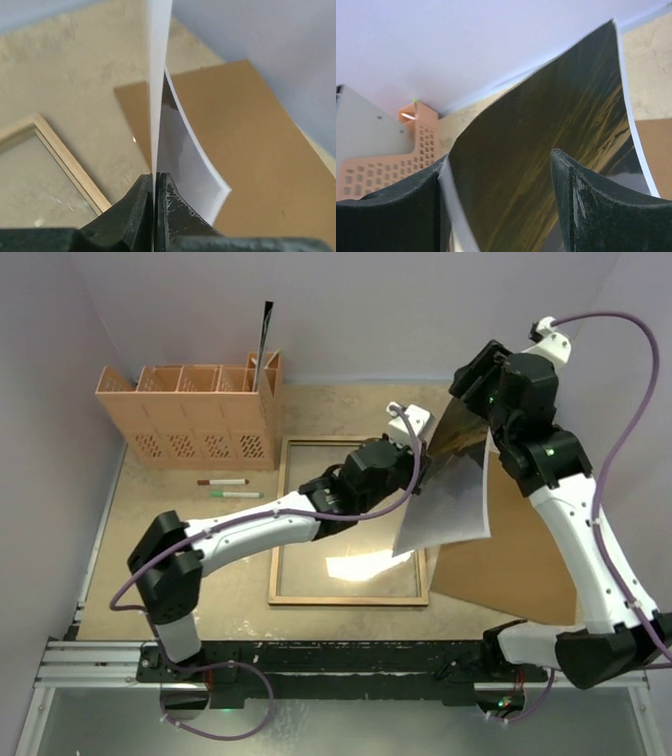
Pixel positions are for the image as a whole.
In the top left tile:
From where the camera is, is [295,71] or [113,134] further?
[295,71]

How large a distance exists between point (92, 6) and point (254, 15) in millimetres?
337

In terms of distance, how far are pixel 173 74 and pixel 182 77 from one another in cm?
2.0

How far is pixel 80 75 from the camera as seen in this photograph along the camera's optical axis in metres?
0.492

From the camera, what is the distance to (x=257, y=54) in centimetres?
57.2

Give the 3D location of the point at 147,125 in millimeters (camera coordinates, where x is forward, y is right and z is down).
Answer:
(462, -34, 0)

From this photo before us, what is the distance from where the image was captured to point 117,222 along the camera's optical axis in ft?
0.266

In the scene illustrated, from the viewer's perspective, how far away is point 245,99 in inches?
21.17

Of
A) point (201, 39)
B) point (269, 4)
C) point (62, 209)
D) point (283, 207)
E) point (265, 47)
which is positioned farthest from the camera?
point (201, 39)

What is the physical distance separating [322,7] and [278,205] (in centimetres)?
32.3

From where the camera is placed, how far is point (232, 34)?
59.2 centimetres

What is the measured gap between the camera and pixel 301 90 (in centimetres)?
53.9

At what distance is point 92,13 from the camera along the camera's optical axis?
58.7 cm

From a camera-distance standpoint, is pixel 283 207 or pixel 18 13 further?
pixel 18 13

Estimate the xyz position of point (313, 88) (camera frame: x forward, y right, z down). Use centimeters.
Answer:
(51.8, 27.4, -7.1)

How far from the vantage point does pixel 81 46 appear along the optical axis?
1.738 ft

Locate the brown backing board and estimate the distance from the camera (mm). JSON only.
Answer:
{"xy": [262, 169], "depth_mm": 463}

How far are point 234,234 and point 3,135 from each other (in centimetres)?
35.7
